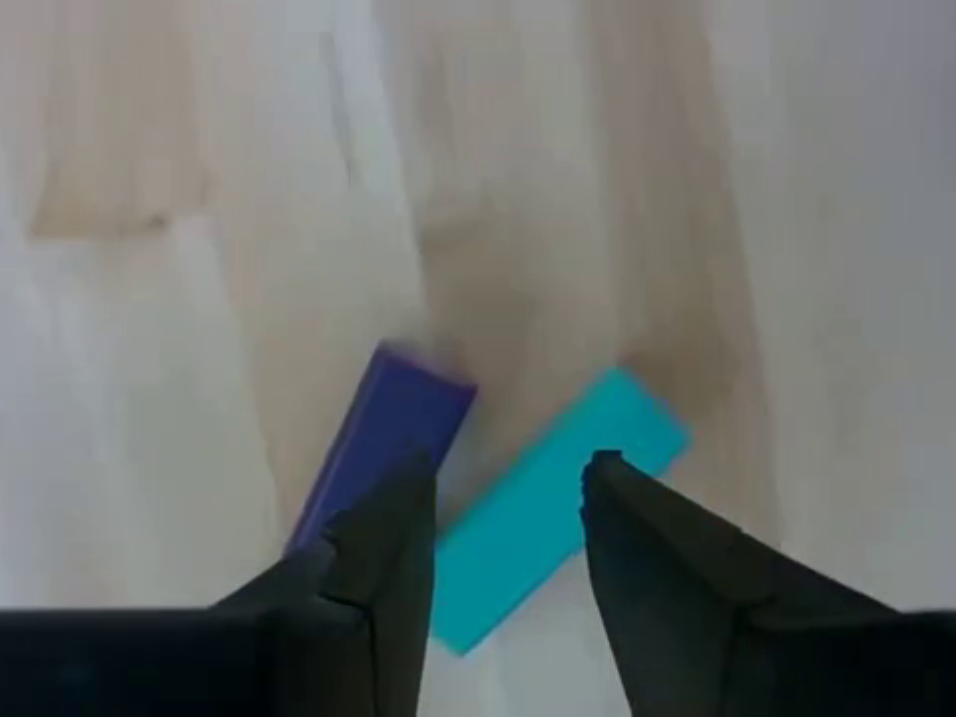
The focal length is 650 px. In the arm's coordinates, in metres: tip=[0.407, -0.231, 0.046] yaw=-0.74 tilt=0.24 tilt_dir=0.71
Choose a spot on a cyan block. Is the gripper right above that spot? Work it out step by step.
Cyan block: pixel (556, 506)
Where the gripper would land: (489, 421)
Gap right in the picture ≈ 0.015 m
Gap up in the picture ≈ -0.018 m
Picture right, in the arm's axes = (cos(yaw), sin(yaw)) = (cos(-0.74), sin(-0.74)) = (0.738, -0.674)
Picture up, in the arm's axes = (-sin(yaw), cos(yaw)) = (0.674, 0.738)
Move = gap right × picture right + gap up × picture up = 0.015 × (0.738, -0.674) + (-0.018) × (0.674, 0.738) = (-0.001, -0.023) m
Goal = tip + move = (0.407, -0.231) + (-0.001, -0.023) = (0.406, -0.254) m
Distance to move = √((-0.001)² + (-0.023)²) = 0.023 m
Lined up (within 0.02 m)? 0.023 ≥ 0.02, so no
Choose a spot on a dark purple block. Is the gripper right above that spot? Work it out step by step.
Dark purple block: pixel (387, 439)
Where the gripper would land: (489, 421)
Gap right in the picture ≈ -0.023 m
Gap up in the picture ≈ -0.002 m
Picture right, in the arm's axes = (cos(yaw), sin(yaw)) = (cos(-0.74), sin(-0.74)) = (0.738, -0.674)
Picture up, in the arm's axes = (-sin(yaw), cos(yaw)) = (0.674, 0.738)
Move = gap right × picture right + gap up × picture up = -0.023 × (0.738, -0.674) + (-0.002) × (0.674, 0.738) = (-0.018, 0.014) m
Goal = tip + move = (0.407, -0.231) + (-0.018, 0.014) = (0.389, -0.217) m
Distance to move = √((-0.018)² + 0.014²) = 0.023 m
Lined up (within 0.02 m)? 0.023 ≥ 0.02, so no
